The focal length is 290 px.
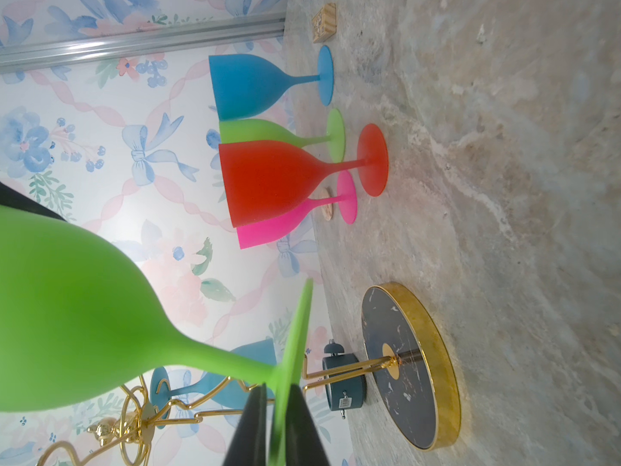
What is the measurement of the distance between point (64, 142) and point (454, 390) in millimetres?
862

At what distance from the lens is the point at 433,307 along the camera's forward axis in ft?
0.889

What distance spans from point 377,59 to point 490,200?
0.179 meters

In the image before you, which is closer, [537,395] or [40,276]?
[40,276]

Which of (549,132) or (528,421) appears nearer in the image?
(549,132)

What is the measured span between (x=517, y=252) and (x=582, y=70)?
0.087m

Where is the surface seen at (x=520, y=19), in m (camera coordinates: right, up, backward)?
(0.103, 0.099, -0.159)

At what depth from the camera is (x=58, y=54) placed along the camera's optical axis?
0.608 meters

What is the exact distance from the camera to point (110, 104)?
0.651 m

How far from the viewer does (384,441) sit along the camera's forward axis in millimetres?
446

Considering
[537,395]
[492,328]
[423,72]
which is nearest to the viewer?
[537,395]

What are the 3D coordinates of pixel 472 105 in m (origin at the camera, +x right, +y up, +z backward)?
(0.099, 0.074, -0.195)

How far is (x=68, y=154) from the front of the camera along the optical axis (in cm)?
62.6

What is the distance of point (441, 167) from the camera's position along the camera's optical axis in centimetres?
23.3

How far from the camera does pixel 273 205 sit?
29.0 cm

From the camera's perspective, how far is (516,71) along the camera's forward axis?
0.165 metres

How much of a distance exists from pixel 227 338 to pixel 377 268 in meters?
0.448

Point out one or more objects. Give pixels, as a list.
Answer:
- blue glass [253,86]
